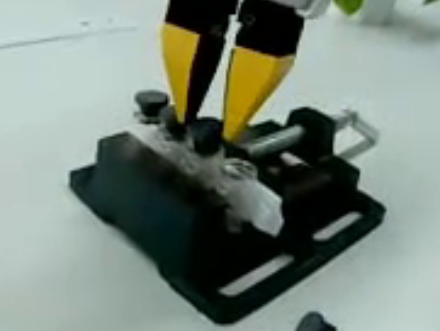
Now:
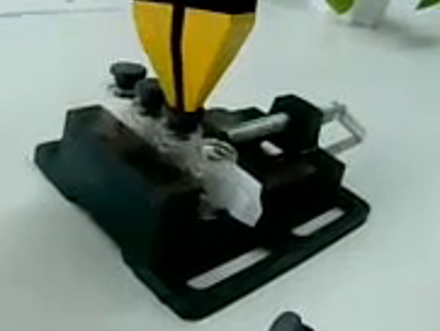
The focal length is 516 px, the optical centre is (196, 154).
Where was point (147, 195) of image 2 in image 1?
[177, 213]
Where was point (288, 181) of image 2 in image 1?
[306, 189]
